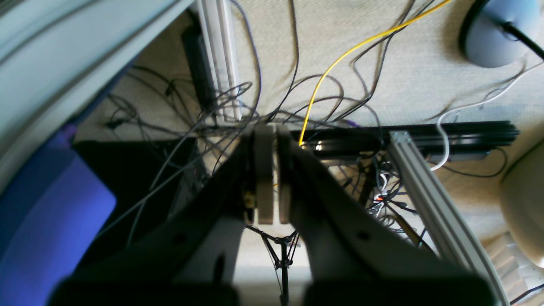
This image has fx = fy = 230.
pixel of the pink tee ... no pink tee visible
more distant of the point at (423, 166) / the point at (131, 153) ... the point at (131, 153)
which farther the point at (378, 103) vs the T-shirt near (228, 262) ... not in view
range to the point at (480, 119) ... 75.4 centimetres
